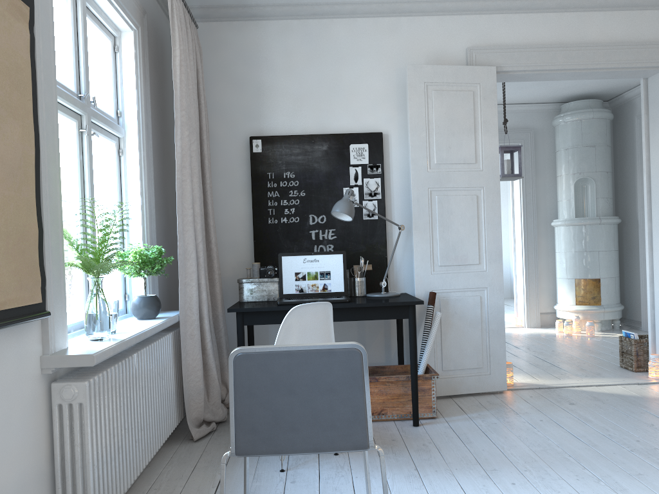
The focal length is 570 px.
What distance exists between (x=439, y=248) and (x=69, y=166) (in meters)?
2.44

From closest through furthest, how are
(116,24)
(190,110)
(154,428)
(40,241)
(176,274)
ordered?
(40,241) → (154,428) → (116,24) → (190,110) → (176,274)

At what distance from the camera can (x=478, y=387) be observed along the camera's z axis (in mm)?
4068

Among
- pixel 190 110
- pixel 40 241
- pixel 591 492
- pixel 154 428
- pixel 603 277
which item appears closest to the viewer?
pixel 40 241

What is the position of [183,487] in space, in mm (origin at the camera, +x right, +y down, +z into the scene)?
(-683, 1072, 2661)

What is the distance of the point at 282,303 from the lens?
343cm

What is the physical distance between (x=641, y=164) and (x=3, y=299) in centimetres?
676

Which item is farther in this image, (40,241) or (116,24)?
(116,24)

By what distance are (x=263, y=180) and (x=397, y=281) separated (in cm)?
121

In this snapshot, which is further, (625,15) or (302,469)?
(625,15)

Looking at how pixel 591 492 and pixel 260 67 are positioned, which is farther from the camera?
pixel 260 67

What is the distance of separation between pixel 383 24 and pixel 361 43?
21 centimetres

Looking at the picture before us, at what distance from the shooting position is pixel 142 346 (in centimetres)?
275

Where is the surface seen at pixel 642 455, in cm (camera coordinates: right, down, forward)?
(155, 98, 283)

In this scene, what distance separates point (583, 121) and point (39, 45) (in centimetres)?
620

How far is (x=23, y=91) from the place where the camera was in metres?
1.85

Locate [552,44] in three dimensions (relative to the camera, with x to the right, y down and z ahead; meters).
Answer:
(1.63, -1.56, 4.16)

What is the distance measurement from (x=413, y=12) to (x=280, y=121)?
1.23 m

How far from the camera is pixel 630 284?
275 inches

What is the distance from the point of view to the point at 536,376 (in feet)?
15.1

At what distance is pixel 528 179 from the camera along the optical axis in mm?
7175

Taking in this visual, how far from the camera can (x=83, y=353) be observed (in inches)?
78.6

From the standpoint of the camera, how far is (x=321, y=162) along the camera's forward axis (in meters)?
4.07
